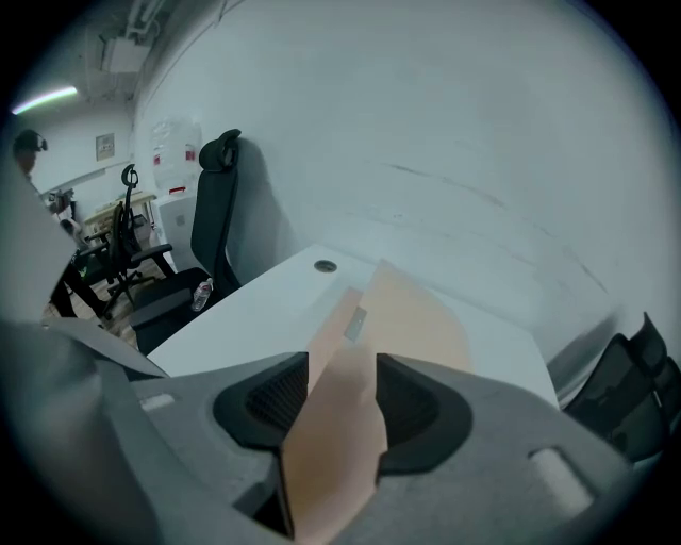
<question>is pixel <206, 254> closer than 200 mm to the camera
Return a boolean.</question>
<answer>false</answer>
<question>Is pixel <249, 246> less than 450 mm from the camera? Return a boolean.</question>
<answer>false</answer>
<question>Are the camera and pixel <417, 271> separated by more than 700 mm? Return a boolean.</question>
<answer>false</answer>
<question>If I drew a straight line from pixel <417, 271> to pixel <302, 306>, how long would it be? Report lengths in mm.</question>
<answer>365</answer>
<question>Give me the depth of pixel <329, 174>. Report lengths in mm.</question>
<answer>454</answer>
